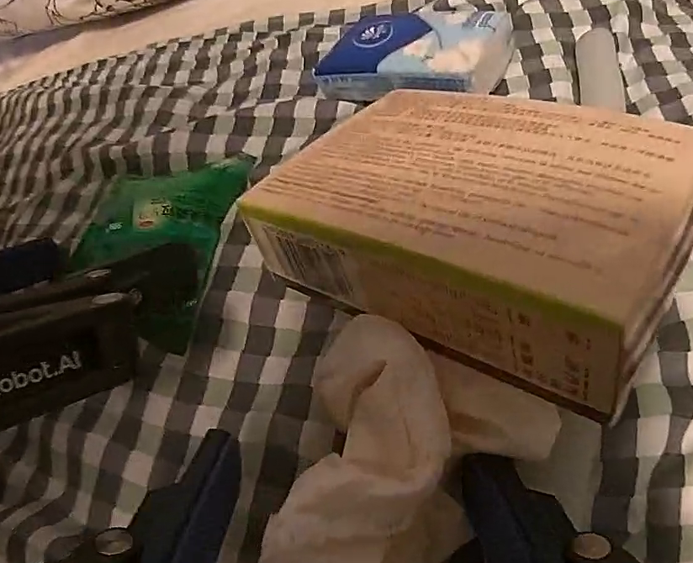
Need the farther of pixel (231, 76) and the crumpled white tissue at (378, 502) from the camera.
Pixel (231, 76)
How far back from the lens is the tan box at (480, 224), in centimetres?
9.6cm
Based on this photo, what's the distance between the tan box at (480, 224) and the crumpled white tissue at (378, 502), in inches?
2.1in
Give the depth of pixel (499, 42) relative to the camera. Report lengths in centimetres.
18.7cm
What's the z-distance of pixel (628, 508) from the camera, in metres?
0.105m
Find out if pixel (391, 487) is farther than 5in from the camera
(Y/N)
N
